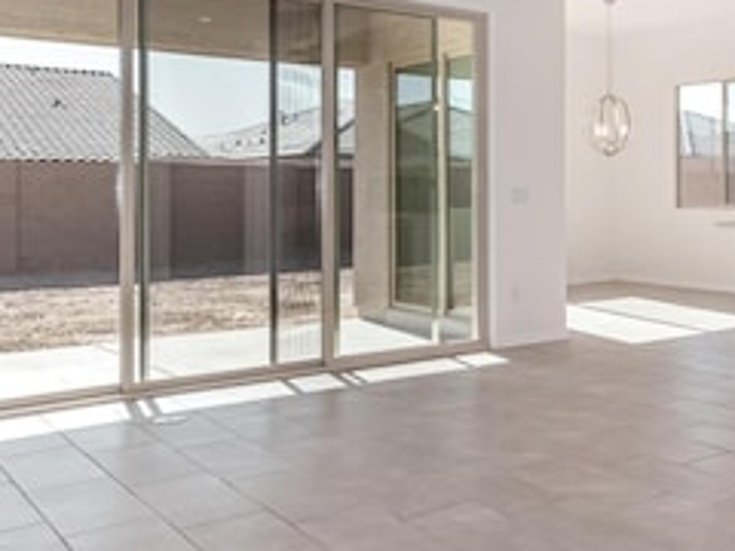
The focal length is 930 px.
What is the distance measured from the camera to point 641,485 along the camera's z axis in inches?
138

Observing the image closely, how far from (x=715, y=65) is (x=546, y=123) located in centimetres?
378

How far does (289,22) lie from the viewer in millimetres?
5800

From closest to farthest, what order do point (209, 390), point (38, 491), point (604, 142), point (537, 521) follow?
point (537, 521)
point (38, 491)
point (209, 390)
point (604, 142)

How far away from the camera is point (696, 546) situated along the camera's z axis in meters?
2.90

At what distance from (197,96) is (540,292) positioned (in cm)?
276

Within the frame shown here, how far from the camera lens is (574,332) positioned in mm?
7212

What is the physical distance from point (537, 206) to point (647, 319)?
5.88 feet

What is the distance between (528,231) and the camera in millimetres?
6654

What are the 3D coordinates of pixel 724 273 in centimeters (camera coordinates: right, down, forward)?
(377, 1, 942)

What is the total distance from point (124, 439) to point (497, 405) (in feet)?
5.76

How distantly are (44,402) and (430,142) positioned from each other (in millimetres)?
2740

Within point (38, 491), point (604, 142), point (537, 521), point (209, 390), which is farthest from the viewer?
point (604, 142)

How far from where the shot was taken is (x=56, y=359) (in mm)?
5494

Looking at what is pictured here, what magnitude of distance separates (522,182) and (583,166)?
13.8 ft

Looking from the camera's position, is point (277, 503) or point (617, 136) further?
point (617, 136)

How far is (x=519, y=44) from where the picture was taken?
6.52 meters

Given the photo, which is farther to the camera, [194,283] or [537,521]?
[194,283]

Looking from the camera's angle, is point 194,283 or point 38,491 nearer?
point 38,491

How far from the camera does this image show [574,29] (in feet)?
33.0

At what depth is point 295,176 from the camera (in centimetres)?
587

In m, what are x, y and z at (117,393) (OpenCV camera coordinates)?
(-1.26, 0.60, 5.52)

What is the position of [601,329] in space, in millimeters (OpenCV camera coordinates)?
(1879, 433, 7329)
